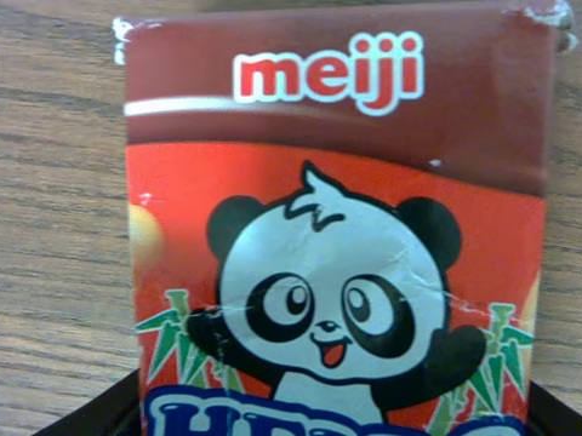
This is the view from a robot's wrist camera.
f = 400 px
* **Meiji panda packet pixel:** (336, 218)
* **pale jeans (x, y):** no pale jeans in view
